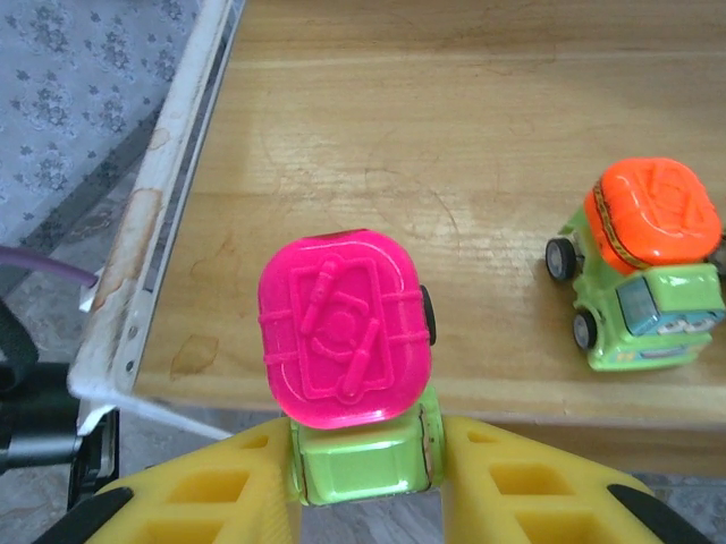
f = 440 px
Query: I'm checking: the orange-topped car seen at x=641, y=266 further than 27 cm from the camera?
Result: Nope.
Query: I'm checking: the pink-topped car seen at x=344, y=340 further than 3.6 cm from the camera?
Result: Yep.
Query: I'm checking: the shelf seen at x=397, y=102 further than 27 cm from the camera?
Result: Nope.
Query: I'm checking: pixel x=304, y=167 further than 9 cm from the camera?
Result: Yep.
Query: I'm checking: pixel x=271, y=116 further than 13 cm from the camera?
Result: Yep.
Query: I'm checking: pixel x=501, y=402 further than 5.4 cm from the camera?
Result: Yep.
